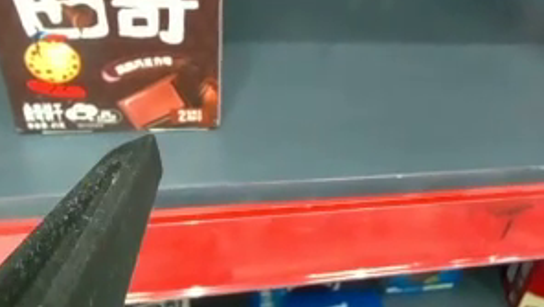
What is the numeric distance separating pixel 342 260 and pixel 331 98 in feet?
0.308

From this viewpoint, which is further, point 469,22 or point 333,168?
point 469,22

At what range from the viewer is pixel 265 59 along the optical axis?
1.180ft

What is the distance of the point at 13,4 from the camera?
252mm

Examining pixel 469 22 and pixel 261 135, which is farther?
pixel 469 22

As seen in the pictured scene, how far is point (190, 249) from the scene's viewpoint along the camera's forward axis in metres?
0.270

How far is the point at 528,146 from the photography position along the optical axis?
0.318m

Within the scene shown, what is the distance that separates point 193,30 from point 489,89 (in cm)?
18.6

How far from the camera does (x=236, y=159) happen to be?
0.953 feet

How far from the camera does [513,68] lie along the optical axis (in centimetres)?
38.0

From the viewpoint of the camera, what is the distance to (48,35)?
10.32 inches

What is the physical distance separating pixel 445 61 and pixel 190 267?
20.7 cm

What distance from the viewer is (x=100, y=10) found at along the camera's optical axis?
0.257 m

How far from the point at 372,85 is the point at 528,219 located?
114mm

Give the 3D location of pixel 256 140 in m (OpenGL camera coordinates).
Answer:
(-0.006, 0.006, -0.303)

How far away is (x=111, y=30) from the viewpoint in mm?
262

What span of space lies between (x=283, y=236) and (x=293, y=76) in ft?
0.353

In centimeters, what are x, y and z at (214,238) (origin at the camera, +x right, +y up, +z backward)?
(-2.4, -3.7, -27.1)

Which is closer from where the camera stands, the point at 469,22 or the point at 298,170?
the point at 298,170

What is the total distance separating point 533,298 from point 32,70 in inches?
23.17

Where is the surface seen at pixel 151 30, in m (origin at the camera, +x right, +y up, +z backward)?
(-0.048, 0.050, -0.265)
